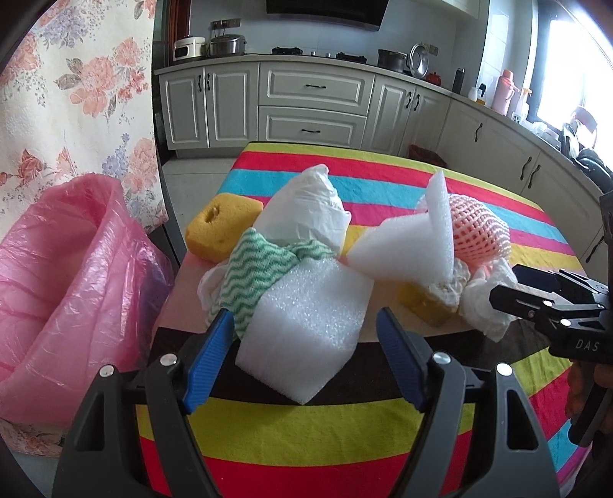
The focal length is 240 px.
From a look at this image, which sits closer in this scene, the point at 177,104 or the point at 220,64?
the point at 220,64

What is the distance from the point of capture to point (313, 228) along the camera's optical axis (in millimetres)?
171

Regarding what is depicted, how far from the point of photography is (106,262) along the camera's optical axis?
10.2cm

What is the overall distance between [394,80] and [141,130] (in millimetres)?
1506

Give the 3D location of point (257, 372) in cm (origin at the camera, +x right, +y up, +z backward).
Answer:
(-2.8, -7.2, -12.6)

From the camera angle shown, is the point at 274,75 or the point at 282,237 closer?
the point at 282,237

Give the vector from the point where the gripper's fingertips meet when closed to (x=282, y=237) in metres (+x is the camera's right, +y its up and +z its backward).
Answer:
(-0.016, 0.045, -0.038)

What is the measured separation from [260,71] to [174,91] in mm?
641

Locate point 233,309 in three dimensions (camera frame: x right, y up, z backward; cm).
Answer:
(-4.3, -3.4, -13.5)

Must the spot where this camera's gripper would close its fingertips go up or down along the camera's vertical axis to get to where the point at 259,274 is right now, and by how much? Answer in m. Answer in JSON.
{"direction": "up", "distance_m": 0.022}

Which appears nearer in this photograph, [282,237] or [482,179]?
[282,237]

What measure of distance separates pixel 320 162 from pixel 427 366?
0.336 meters

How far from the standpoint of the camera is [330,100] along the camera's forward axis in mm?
1317

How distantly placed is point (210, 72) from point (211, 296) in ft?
5.487

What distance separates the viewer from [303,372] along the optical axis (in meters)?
0.111

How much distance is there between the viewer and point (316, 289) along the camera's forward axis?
129 millimetres

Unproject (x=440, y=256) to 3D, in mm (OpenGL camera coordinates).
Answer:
(89, -3, -138)

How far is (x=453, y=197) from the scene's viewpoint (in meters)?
0.215

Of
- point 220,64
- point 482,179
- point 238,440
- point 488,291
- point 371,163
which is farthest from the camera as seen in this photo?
point 220,64

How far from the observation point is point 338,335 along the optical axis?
108mm

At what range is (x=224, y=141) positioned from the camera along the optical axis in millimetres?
1541

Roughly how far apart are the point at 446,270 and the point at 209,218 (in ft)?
0.643

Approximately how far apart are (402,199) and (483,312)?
19.8cm

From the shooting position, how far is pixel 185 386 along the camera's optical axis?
0.063 meters

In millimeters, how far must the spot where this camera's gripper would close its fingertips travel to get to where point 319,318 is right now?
22

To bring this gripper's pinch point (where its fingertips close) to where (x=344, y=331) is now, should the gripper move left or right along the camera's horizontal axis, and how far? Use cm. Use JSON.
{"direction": "right", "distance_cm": 2.0}

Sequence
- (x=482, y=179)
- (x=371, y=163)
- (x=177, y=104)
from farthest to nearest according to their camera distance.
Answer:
(x=177, y=104) → (x=482, y=179) → (x=371, y=163)
